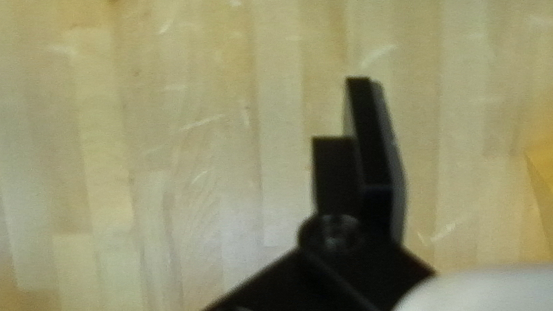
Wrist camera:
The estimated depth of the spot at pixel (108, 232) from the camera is 478mm.
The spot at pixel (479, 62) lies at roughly 421mm from the camera.
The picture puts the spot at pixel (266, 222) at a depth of 470mm.
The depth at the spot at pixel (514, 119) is 434mm.
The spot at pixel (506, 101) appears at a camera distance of 430mm.
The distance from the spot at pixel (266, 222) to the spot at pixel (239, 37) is 126mm.
